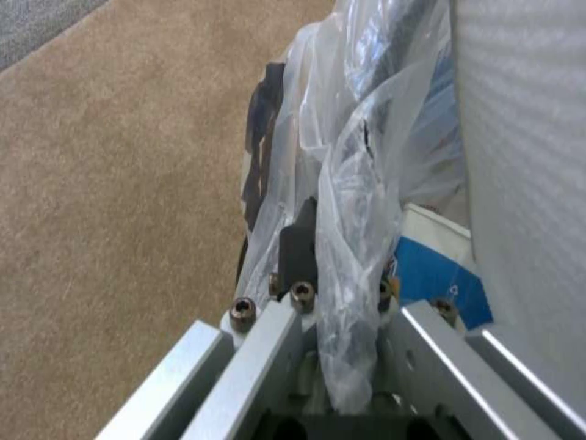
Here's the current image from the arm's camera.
Q1. Based on this photo, what's the distance between the surface at <302, 238> and the surface at <46, 170>?
A1. 41.7 cm

Q2. Which is the closer of the two, the surface at <302, 238> or the surface at <28, 217>?
A2. the surface at <302, 238>

Q3. Is the surface at <285, 245> in front of the surface at <214, 188>, as seen from the camera? Reply YES or NO.
A3. YES

Q4. Pick the farther one: the surface at <46, 170> or the surface at <33, 354>.
A4. the surface at <46, 170>

